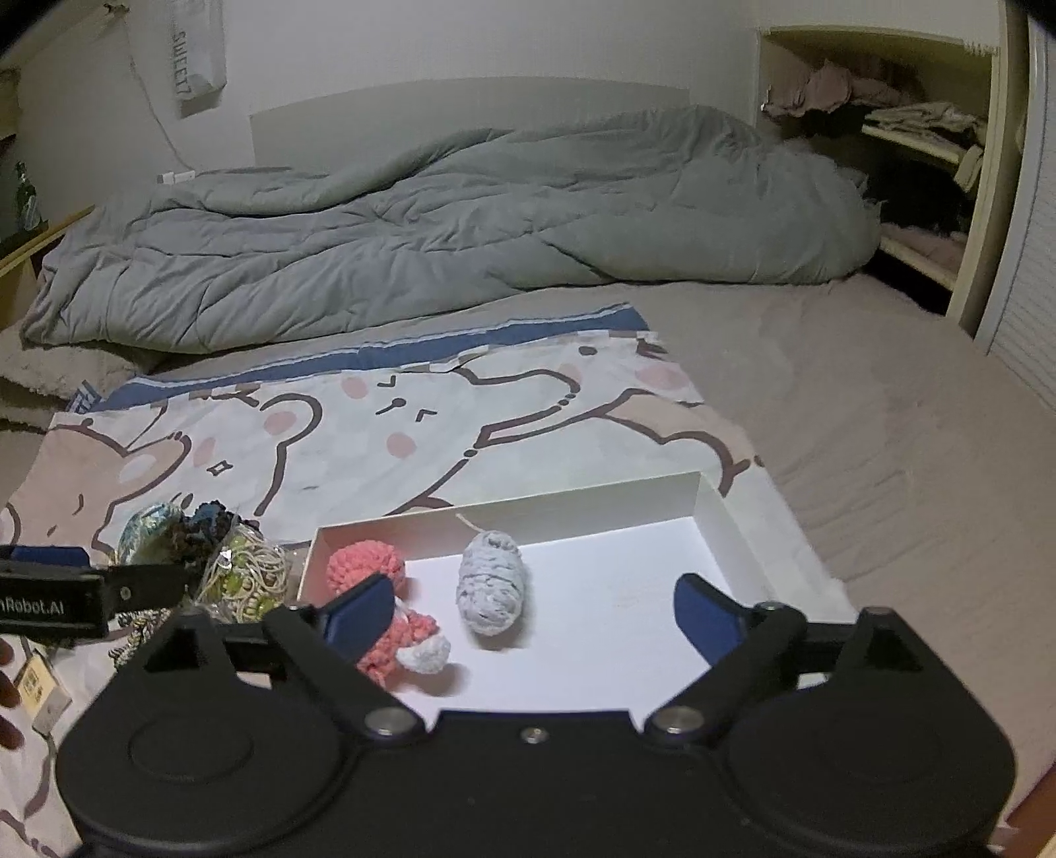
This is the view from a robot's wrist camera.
(1) Between the grey-green quilt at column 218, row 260 and the white shallow box, which is nearer the lens? Answer in a sentence.
Solution: Out of the white shallow box and the grey-green quilt, closest to the camera is the white shallow box.
(2) How wide is the grey yarn skein where the fingers would close on it? Round it. Tell me briefly.
Solution: The grey yarn skein measures 5 cm across.
(3) Based on this photo, what's the distance between the grey-green quilt at column 218, row 260 and the white shallow box at column 595, row 639? Round it. Answer in a sentence.
Solution: The 3D distance between the grey-green quilt at column 218, row 260 and the white shallow box at column 595, row 639 comes to 89 cm.
